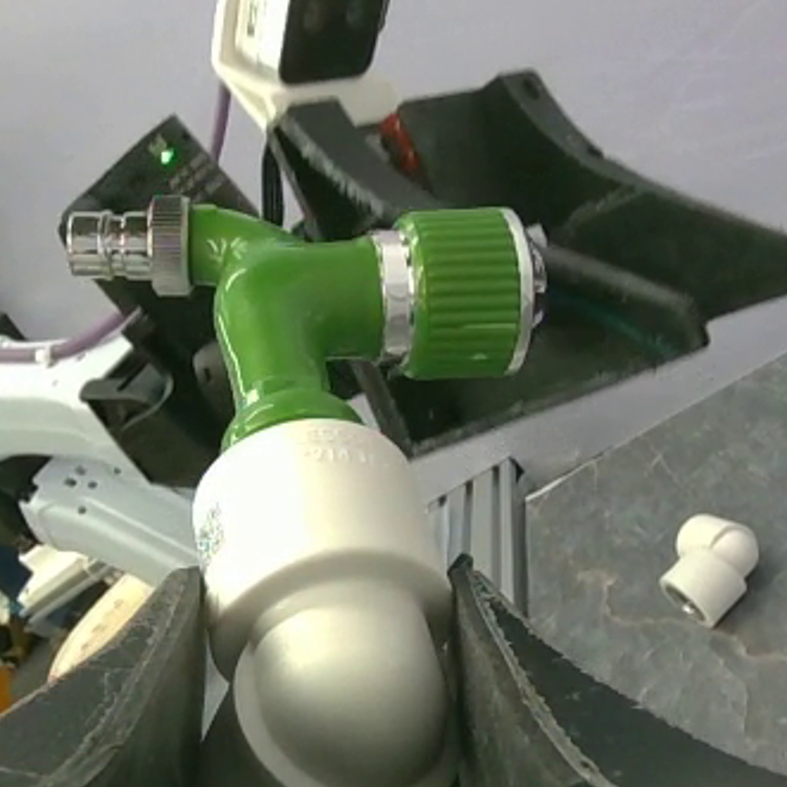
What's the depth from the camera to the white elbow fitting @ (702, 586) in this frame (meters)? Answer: Approximately 0.509 m
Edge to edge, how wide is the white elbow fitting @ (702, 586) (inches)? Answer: Approximately 1.4 in
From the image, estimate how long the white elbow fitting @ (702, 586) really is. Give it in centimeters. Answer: Approximately 5.6 cm
